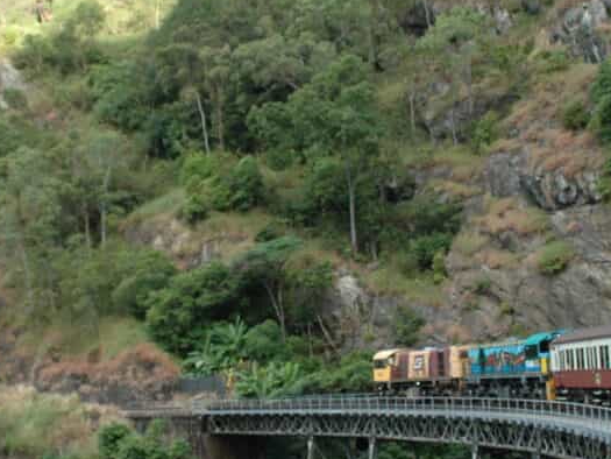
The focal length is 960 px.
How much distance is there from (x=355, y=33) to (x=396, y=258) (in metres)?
17.7

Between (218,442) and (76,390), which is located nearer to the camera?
(218,442)

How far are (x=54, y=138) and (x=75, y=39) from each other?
1010 centimetres

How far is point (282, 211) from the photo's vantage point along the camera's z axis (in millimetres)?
44657

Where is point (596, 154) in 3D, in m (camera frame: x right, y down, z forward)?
(11.45, -2.95, 37.35)

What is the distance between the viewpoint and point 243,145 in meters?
51.3

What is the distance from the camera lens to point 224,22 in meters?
54.7

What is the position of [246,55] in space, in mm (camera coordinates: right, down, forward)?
(-3037, -9005, 50209)

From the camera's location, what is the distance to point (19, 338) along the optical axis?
143 feet

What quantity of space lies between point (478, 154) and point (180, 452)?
20381 mm

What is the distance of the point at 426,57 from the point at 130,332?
66.3ft

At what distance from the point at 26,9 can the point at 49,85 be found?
14507 millimetres

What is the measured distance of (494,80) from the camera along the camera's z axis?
46123mm

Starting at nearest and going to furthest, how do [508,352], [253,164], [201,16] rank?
[508,352] → [253,164] → [201,16]

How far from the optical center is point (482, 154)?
4328 centimetres

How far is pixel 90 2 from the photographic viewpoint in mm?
63737

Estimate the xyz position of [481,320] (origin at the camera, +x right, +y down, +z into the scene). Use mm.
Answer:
(6967, 3616, 37678)

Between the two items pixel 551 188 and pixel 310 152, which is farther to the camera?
pixel 310 152

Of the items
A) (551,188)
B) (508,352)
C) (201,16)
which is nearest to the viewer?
(508,352)

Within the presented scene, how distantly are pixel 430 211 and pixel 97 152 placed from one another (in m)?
16.6

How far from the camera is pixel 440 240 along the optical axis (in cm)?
4065

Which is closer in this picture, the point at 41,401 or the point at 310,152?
the point at 41,401

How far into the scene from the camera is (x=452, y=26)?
159ft
